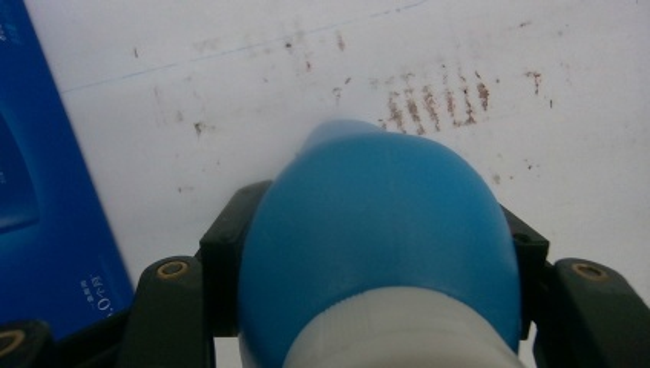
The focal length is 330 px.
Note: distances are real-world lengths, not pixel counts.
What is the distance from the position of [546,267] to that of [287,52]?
178 millimetres

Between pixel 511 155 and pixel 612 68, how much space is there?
0.260 feet

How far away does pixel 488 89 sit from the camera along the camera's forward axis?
207 mm

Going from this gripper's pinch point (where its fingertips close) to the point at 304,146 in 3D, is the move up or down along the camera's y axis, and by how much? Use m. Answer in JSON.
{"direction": "up", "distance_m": 0.032}

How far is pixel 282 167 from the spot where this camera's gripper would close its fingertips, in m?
0.111

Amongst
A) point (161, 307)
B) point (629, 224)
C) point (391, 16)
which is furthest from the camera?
point (629, 224)

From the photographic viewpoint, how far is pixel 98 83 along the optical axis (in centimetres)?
20.6

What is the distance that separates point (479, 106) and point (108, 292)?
0.259 meters

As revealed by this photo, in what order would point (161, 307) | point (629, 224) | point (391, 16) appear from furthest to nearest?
point (629, 224) → point (391, 16) → point (161, 307)

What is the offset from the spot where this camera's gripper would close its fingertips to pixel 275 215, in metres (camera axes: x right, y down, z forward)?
(-0.020, -0.001, -0.043)

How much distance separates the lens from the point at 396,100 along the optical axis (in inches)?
8.20

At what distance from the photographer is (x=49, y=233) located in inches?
6.92

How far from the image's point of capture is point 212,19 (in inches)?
7.87

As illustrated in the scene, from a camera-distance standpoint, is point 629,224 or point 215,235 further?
point 629,224

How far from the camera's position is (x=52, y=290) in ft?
0.560

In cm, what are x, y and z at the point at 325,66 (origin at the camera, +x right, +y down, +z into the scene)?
(0.0, -7.3, 20.5)

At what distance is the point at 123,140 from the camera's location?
213 mm

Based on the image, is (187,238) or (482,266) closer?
(482,266)

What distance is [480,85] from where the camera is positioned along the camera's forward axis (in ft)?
0.678

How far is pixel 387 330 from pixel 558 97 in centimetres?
22.3

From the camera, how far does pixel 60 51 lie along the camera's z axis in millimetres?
203

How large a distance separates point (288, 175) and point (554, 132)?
210mm

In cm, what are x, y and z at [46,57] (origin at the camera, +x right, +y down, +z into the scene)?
(-17.2, -7.8, 20.3)

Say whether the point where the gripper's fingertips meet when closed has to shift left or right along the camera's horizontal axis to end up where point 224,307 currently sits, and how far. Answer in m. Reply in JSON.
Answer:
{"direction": "left", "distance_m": 0.033}

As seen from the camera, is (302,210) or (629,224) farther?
(629,224)

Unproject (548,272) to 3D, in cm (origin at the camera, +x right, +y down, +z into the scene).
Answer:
(5.0, 2.0, 7.5)

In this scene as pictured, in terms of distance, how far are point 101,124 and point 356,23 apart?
6.78 inches
